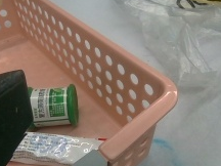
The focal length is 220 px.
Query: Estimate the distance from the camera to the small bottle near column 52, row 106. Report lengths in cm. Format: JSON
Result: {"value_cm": 19.4}
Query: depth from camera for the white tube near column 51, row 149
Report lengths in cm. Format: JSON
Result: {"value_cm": 18.6}
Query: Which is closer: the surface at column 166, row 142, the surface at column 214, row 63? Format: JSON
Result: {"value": "surface at column 166, row 142"}
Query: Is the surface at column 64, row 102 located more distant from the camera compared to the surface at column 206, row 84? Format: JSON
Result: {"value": false}
